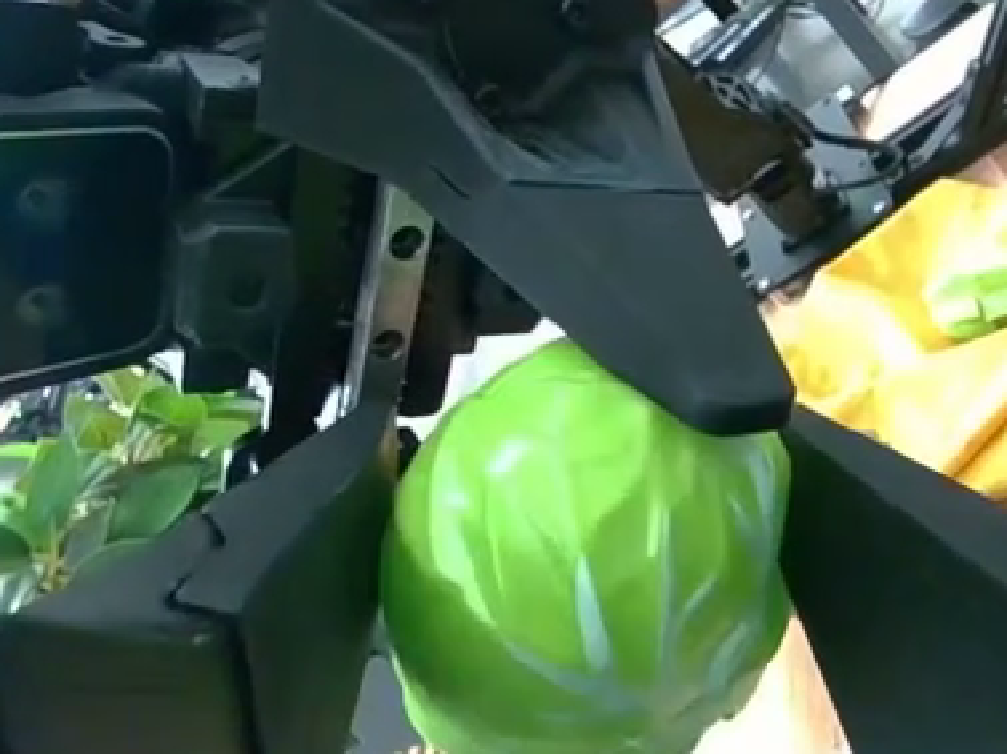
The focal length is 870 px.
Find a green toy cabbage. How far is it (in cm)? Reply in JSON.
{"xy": [584, 606], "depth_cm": 7.8}
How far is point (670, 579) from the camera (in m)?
0.08
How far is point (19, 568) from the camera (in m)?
0.28
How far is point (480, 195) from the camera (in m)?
0.11
